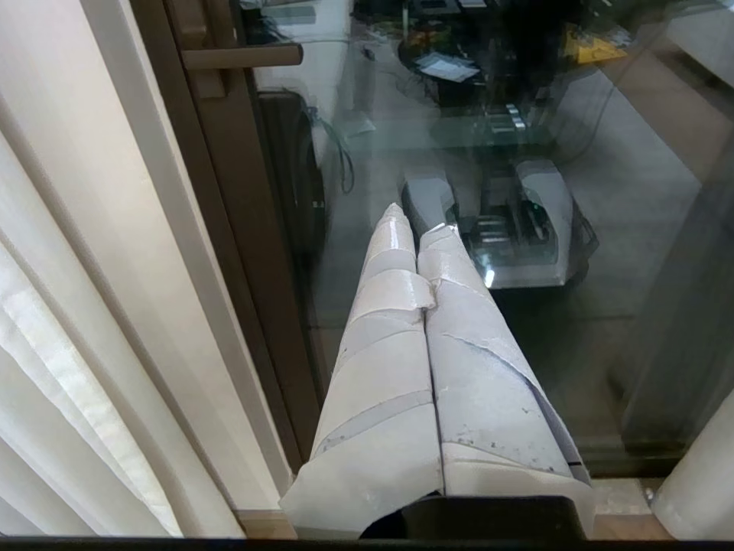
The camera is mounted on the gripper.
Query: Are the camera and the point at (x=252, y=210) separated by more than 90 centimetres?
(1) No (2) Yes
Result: 1
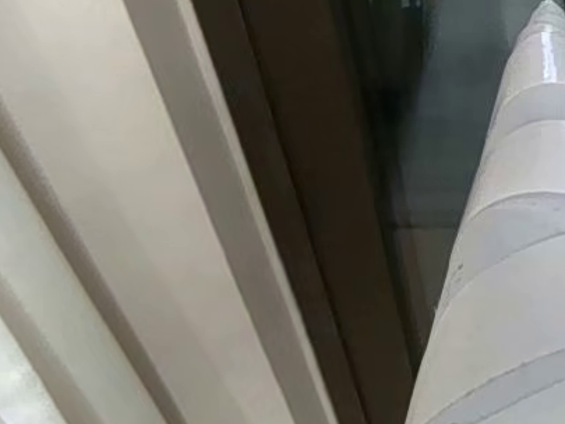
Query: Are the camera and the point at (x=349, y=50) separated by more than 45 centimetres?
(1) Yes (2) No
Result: 1
